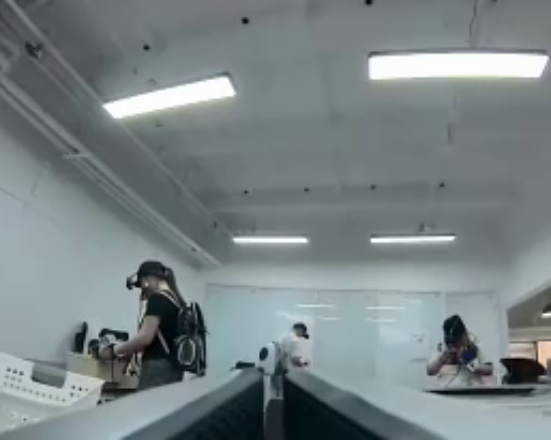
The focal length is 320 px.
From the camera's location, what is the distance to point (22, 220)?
2.847m

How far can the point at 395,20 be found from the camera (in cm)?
235.5

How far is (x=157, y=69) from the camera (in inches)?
120.88

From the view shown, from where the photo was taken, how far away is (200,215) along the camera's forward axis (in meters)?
5.822

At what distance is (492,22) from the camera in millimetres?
2176

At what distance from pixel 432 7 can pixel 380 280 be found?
13.686ft

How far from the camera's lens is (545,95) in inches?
107.49

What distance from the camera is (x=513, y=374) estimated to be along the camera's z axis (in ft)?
3.887

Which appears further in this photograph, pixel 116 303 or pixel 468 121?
pixel 116 303

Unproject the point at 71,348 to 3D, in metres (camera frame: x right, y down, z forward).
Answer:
(-2.465, 1.572, 3.393)

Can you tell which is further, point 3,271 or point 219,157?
point 219,157

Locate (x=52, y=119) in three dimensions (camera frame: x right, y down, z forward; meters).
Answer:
(-2.063, -0.928, 2.563)

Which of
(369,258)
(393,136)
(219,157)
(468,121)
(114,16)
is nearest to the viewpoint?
(114,16)

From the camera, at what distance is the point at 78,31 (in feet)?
8.435

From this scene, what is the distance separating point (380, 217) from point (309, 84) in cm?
318.6

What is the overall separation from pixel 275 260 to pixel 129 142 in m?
3.214

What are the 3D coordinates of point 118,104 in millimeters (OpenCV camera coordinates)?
(-1276, -943, 2393)

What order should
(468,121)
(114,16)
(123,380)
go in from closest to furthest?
(123,380), (114,16), (468,121)

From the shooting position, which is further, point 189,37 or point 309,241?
point 309,241

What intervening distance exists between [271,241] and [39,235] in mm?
3265

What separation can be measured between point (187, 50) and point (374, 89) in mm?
1903

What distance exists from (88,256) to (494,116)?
513.9 cm

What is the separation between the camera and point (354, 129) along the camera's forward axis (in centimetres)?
373.3
